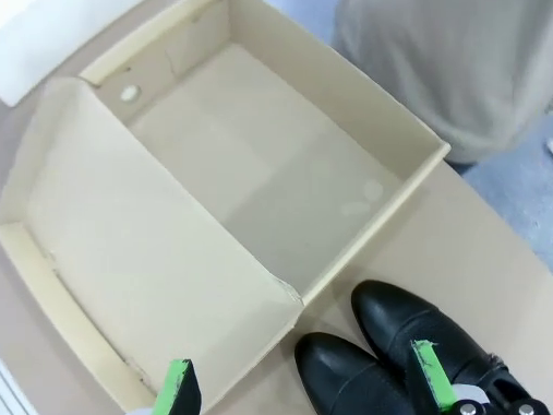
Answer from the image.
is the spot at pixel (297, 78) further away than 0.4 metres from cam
Yep
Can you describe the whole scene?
A cream box with a hinged lid lies open and empty on a beige surface, and a pair of shiny black shoes is next to it at the lower right. Two black gripper fingers with bright green tips reach in from the bottom edge. Someone in grey clothing seems to be at the upper right, with a bluish floor around them.
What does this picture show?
An open, empty cream box sits on a beige surface beside a pair of black shoes, with a gripper's green-tipped fingers at the bottom edge.
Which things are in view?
An open cream box, a pair of black shoes, two green-tipped gripper fingers, a beige surface, some grey fabric and a bluish floor.
